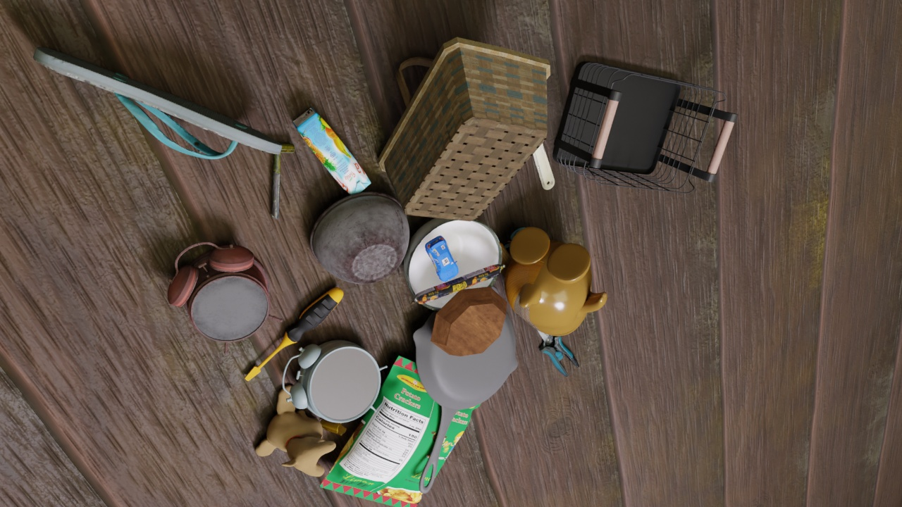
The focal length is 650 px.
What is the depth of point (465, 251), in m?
0.95
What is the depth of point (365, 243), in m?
0.87
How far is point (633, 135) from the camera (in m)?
0.93
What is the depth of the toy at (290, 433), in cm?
100.0
